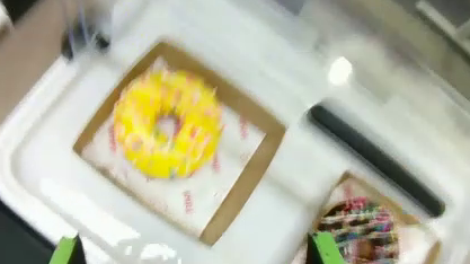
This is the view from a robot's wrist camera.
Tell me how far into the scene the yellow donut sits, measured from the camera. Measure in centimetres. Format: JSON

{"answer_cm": 35.0}

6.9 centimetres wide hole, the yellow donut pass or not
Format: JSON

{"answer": false}

